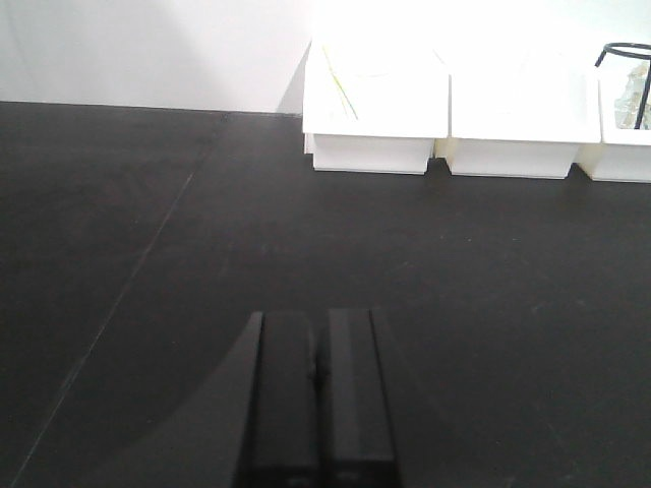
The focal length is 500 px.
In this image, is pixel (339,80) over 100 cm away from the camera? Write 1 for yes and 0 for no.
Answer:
0
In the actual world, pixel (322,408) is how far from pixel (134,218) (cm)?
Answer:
42 cm
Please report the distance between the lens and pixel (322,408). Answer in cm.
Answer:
8 cm
